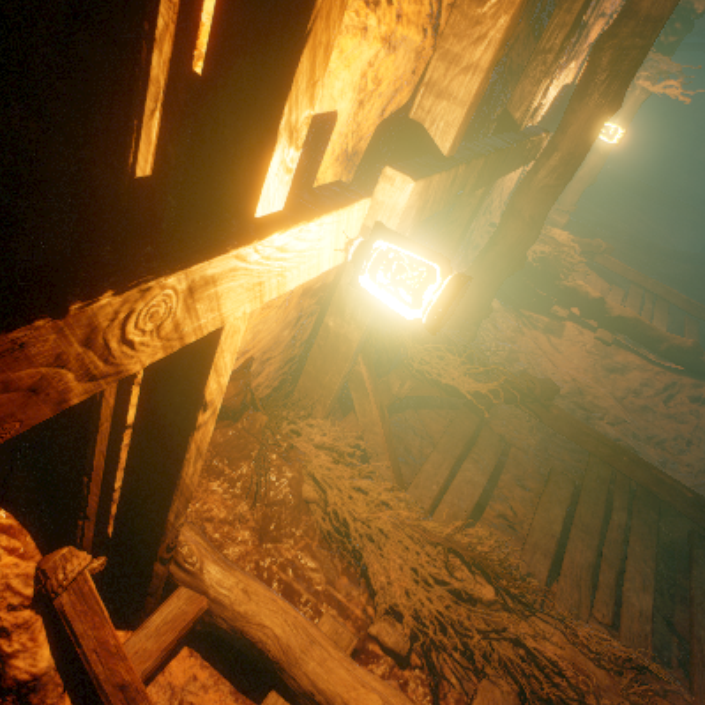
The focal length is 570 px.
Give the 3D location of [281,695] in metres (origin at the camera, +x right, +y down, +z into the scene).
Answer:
(-0.38, 1.78, 2.86)

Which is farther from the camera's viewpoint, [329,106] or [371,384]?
[371,384]

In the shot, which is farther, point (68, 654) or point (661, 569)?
point (661, 569)

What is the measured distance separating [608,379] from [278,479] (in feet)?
20.1

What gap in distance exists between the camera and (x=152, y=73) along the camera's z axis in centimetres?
120

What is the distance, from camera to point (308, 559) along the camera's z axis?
3.59 m

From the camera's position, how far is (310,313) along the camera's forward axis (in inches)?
156

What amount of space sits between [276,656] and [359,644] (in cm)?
76

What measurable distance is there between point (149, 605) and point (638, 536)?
13.9 ft

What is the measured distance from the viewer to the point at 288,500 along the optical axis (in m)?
3.69

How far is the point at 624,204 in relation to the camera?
1793 cm

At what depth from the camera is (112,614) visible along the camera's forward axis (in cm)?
277

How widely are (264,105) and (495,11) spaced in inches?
68.4

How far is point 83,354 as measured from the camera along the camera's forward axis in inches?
44.5

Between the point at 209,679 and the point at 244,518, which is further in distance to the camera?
the point at 244,518

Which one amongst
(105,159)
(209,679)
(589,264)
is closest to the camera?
(105,159)

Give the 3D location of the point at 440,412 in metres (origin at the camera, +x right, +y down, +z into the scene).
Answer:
(0.91, 0.65, 6.12)

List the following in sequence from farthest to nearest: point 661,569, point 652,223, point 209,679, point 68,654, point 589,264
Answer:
point 652,223 > point 589,264 > point 661,569 > point 209,679 > point 68,654

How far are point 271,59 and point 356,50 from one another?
921 mm

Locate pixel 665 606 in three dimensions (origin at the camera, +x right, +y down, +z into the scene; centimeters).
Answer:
(275, 227, 523)

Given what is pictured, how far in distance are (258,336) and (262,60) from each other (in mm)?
1838

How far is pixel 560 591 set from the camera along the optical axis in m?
4.28

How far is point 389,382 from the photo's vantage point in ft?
16.4
